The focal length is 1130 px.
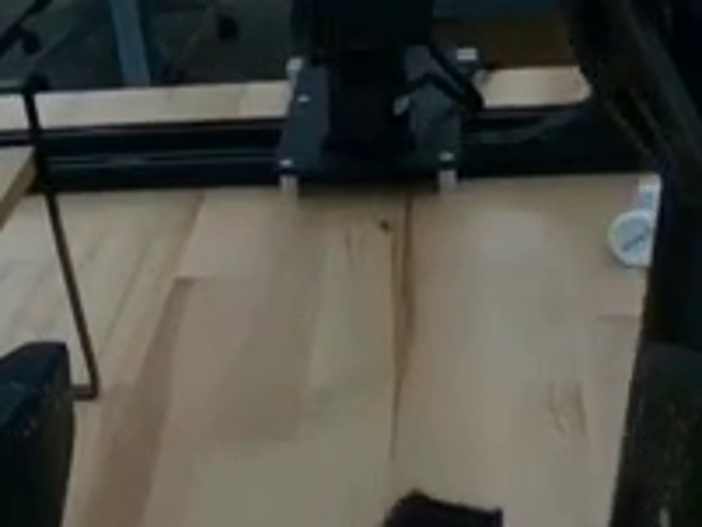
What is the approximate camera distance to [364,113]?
0.77m

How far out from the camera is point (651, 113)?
276mm

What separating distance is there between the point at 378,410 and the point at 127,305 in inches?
7.34

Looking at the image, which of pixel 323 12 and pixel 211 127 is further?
pixel 211 127

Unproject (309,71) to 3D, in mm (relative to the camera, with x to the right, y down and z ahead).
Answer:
(-34, -150, 878)

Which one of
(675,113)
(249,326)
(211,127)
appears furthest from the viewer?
(211,127)

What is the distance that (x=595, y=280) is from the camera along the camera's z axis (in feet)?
2.21

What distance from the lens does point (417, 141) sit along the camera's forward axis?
78.8cm

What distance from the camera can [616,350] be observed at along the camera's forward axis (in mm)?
617

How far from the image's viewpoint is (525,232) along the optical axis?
72.8 centimetres

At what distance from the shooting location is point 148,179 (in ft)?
2.68

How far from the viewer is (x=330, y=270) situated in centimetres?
70.5

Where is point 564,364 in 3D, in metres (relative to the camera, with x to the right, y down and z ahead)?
(0.110, 0.052, 0.607)

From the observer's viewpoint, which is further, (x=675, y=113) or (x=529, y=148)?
(x=529, y=148)

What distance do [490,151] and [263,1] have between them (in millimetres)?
2789

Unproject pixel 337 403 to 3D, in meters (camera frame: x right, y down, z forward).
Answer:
(-0.009, 0.072, 0.592)

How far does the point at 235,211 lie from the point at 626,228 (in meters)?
0.26

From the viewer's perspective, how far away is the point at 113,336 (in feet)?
2.15

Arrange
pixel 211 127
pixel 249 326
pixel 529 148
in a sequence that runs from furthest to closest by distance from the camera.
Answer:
1. pixel 211 127
2. pixel 529 148
3. pixel 249 326

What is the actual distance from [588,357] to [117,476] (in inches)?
9.95

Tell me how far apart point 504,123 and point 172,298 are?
28.9 centimetres

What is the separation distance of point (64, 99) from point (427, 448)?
1.795 feet
